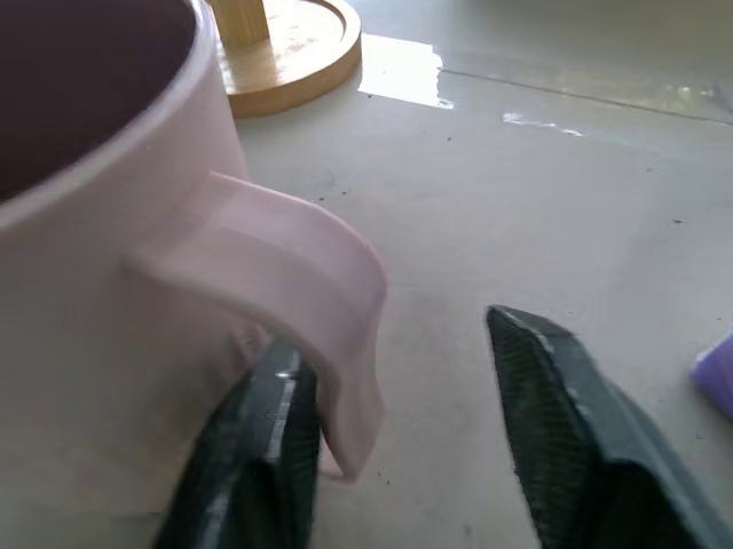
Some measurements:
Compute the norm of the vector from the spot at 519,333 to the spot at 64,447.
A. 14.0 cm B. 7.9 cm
B.
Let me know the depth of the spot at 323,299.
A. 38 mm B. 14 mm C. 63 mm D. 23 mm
C.
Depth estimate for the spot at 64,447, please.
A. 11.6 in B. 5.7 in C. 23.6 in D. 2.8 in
D.
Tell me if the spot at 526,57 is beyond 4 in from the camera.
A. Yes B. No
A.
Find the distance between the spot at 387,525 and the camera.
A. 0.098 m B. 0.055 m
A.
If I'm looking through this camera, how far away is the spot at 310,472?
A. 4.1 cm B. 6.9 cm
B.
